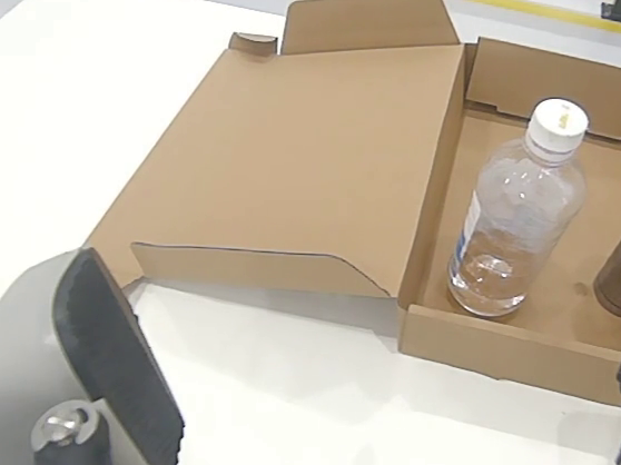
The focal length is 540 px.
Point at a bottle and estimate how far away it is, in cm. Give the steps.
Location: (528, 195)
Edges: (477, 180), (563, 233)
Span in pixels = sqrt((563 - 477)^2 + (233 - 180)^2) = 101 px
Physical span: about 6.2 cm
Distance from the camera = focal length * physical span / span in pixels = 540 * 6.2 / 101 = 33.1 cm
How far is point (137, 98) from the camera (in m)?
0.549
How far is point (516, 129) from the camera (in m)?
0.550
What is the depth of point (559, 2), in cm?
221.4
